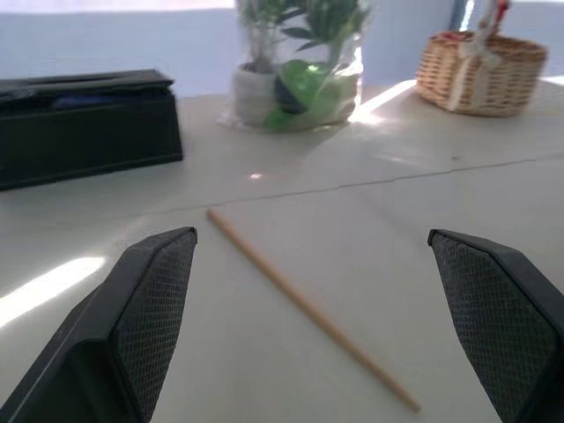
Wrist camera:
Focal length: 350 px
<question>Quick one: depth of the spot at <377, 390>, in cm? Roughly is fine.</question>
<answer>18 cm</answer>
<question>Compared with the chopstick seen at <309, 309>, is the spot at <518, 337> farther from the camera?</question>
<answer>no</answer>
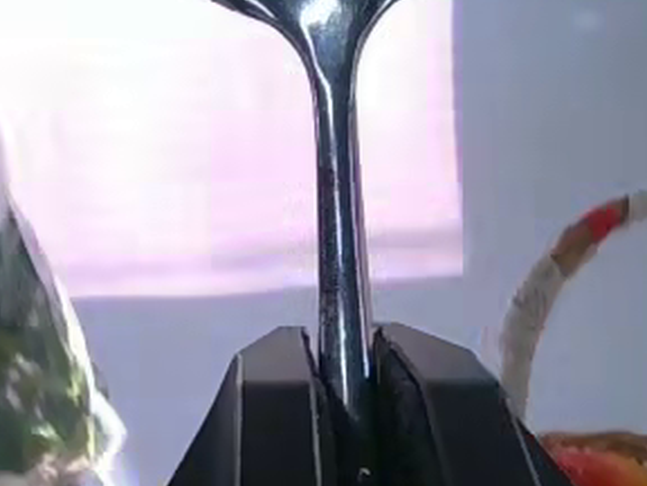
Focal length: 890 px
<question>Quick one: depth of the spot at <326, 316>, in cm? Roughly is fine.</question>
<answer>9 cm</answer>
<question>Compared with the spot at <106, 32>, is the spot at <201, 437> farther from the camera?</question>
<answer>no</answer>
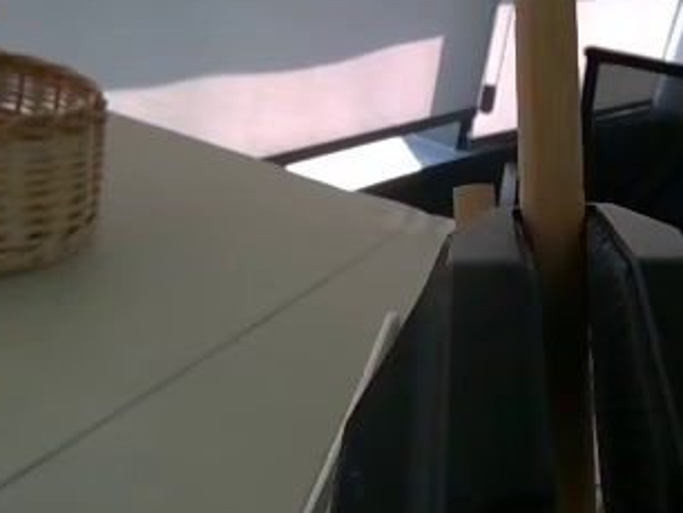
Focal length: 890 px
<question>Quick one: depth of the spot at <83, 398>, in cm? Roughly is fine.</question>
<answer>46 cm</answer>
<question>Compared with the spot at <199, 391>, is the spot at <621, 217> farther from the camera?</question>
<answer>no</answer>
